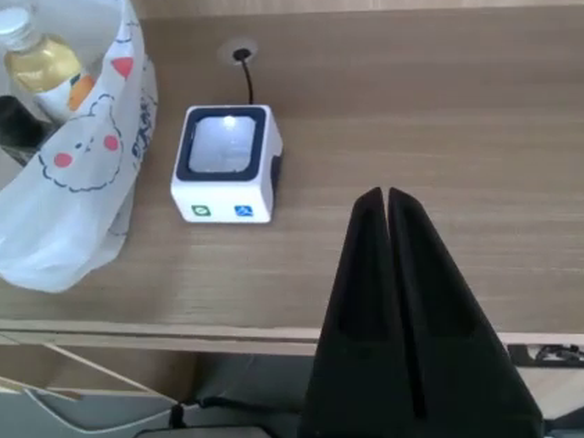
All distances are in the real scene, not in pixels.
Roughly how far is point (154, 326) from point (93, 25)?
1.105 ft

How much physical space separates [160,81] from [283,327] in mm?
379

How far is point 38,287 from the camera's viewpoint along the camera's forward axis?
434 millimetres

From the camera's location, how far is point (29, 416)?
1.068m

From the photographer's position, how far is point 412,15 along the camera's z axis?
0.597 m

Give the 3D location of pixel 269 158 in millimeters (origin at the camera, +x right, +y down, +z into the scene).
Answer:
(-20, -59, 451)

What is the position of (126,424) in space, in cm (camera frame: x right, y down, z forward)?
(-35.4, 44.7, 101.9)

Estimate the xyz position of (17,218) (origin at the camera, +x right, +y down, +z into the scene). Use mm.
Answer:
(-213, 0, 381)

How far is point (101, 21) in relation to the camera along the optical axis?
20.39 inches

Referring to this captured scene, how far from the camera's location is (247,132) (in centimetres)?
45.6

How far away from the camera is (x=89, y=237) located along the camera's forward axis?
0.429 metres

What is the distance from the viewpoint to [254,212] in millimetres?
439

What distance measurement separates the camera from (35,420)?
1059mm

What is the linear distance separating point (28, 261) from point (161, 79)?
297 mm

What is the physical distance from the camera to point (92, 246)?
432 millimetres
